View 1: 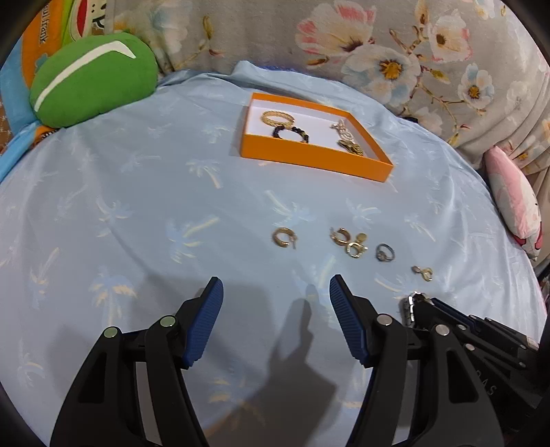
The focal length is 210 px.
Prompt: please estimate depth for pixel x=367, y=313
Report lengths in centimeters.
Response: 8.1 cm

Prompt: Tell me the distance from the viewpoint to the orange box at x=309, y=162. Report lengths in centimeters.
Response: 25.0 cm

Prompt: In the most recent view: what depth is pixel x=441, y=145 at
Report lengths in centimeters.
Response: 48.3 cm

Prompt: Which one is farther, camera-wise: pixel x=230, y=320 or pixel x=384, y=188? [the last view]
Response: pixel x=384, y=188

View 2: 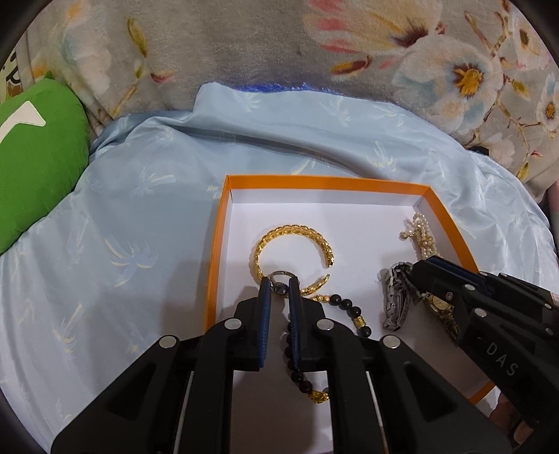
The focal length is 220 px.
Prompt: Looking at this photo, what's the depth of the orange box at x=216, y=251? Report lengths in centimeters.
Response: 12.8 cm

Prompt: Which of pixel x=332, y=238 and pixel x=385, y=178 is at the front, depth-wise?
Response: pixel x=332, y=238

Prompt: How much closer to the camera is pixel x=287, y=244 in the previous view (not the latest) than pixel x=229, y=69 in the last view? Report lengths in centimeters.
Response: 5.9 cm

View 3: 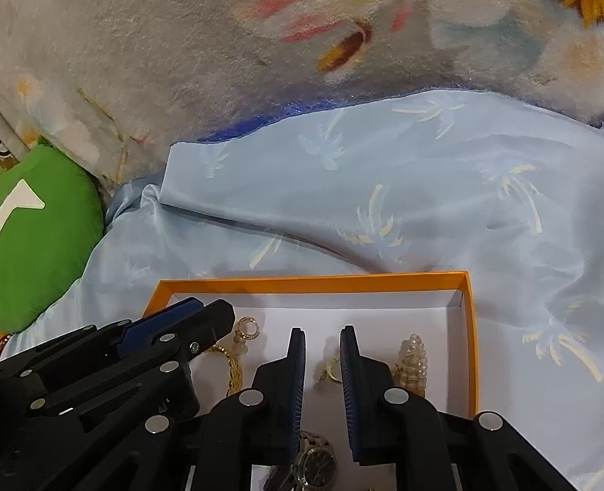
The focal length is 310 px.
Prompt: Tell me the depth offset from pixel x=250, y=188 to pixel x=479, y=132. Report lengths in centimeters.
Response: -6.8 cm

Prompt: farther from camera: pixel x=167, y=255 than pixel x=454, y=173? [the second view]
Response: no

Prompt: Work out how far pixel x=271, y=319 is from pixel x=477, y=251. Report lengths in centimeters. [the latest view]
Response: 12.9 cm

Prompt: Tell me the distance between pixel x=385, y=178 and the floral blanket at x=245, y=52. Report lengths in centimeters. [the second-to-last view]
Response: 23.0 cm

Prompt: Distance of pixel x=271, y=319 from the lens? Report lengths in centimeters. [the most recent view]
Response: 18.9 cm

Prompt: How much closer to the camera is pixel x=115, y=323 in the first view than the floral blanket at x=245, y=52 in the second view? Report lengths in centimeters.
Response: 10.8 cm

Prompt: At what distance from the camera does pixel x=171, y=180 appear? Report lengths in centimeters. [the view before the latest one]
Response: 19.7 cm

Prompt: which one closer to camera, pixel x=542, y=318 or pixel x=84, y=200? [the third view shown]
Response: pixel x=542, y=318

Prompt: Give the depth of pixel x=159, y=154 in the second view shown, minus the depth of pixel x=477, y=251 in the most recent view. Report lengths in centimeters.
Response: 6.1 cm

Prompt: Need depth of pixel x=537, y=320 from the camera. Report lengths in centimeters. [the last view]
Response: 12.2 cm

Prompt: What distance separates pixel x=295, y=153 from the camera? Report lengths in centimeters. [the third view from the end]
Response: 24.1 cm

